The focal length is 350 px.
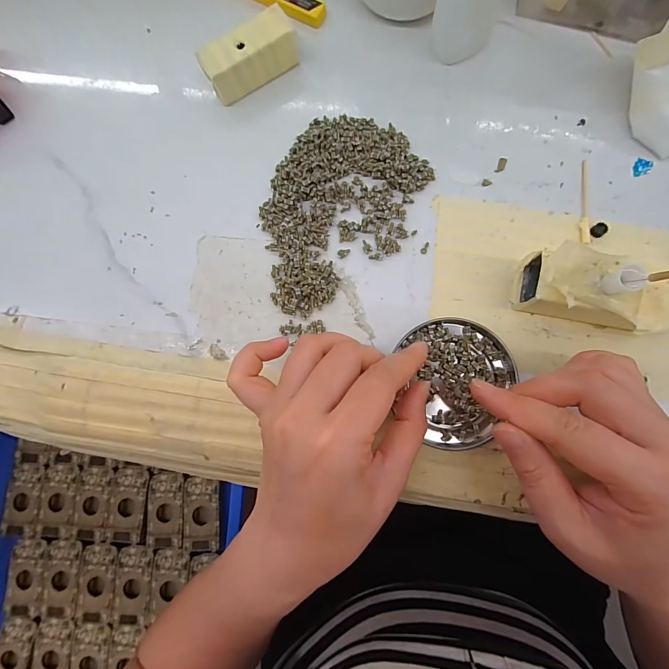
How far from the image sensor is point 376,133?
0.247 meters

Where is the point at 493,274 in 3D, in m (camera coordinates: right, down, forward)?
(0.107, -0.040, 0.230)

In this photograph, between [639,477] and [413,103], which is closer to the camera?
[639,477]

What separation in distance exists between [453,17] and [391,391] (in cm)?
24.9

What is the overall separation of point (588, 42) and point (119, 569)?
75.6cm

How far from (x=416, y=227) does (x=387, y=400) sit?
133 millimetres

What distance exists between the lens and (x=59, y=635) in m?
0.497

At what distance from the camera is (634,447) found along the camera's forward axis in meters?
0.142

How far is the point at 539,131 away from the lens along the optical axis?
0.239m

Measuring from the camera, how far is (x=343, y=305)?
23.8 cm

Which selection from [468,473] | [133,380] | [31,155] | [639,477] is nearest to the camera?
[639,477]

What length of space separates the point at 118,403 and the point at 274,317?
0.375ft

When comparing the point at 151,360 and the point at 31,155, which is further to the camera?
the point at 31,155

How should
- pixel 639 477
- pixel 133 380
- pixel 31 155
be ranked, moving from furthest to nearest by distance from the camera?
pixel 31 155 → pixel 133 380 → pixel 639 477

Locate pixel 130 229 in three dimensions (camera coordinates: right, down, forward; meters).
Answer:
(-0.144, -0.075, 0.261)

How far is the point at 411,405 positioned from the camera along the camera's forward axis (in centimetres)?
18.9

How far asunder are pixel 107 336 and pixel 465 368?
0.241 metres

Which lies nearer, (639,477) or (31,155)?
(639,477)

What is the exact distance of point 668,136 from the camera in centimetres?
22.2

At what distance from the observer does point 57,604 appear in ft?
1.657

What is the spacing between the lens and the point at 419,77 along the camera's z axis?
25.4 cm

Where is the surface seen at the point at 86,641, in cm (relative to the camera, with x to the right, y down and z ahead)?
(-33.2, 41.3, 49.4)

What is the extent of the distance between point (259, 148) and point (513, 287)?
205 mm
